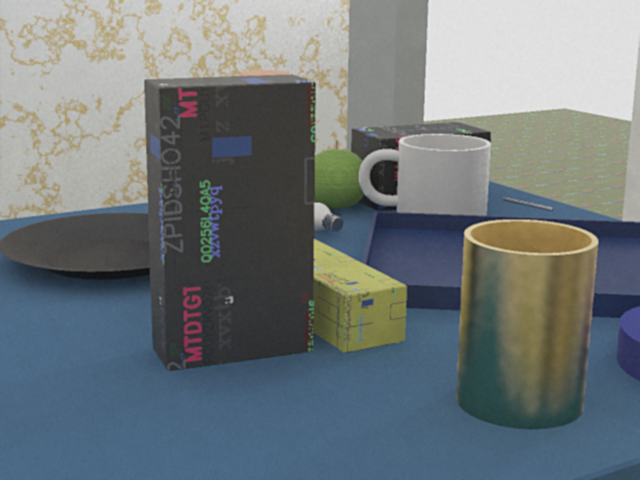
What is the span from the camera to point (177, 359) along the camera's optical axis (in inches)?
25.22

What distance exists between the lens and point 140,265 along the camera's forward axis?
0.835 m

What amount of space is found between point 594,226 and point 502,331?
16.05 inches

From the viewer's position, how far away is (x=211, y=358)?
0.649 meters

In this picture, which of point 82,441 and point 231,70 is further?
point 231,70

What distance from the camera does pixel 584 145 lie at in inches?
227.02

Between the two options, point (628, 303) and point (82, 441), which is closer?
point (82, 441)

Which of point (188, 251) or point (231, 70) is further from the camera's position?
point (231, 70)

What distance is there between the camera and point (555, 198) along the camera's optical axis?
4552 millimetres

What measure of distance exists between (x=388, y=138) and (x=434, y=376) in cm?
41.5

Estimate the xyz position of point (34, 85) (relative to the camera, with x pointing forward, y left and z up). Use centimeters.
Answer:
(119.4, 32.2, 17.4)

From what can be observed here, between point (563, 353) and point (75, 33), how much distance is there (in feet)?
2.677

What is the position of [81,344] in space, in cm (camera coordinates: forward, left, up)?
(68.2, 15.4, -6.7)

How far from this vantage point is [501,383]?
1.863ft

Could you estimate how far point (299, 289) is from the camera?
659mm

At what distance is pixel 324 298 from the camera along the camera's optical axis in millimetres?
687

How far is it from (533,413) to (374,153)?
17.78 inches

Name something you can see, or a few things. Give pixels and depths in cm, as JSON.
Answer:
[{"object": "bulb", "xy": [326, 219], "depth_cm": 93.2}]
